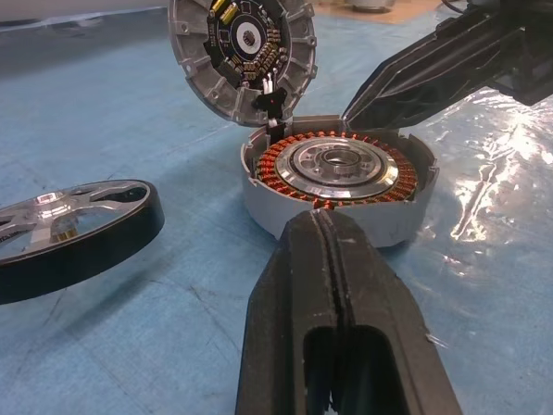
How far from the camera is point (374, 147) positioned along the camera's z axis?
190 mm

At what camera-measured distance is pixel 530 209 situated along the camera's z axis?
0.199 m

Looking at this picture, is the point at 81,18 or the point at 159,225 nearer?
the point at 159,225

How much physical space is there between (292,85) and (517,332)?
16.0cm

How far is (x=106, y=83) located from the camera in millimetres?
360

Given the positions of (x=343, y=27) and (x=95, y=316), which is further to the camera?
(x=343, y=27)

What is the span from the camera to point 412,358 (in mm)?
57

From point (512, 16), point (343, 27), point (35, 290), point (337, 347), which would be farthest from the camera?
point (343, 27)

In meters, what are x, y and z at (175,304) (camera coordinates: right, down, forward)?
(-0.040, 0.038, 0.145)

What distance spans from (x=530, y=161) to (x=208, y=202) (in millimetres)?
209

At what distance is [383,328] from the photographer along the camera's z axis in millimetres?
60

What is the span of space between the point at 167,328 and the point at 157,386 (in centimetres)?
2.2

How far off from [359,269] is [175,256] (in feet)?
0.380

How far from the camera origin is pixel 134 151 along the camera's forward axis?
247 mm

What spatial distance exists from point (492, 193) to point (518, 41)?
94mm

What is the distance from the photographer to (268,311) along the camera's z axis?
6.7cm

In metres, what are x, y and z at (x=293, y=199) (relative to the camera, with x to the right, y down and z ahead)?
(0.007, -0.003, 0.147)

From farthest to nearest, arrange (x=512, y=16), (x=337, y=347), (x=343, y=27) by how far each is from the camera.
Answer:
(x=343, y=27) → (x=512, y=16) → (x=337, y=347)

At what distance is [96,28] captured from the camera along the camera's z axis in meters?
0.565

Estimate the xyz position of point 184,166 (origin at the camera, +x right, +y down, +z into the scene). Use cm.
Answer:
(-5.8, -2.6, 23.1)

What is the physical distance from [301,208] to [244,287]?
1.60 inches

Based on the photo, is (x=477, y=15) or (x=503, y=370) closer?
(x=503, y=370)

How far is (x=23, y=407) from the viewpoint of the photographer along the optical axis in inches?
4.48
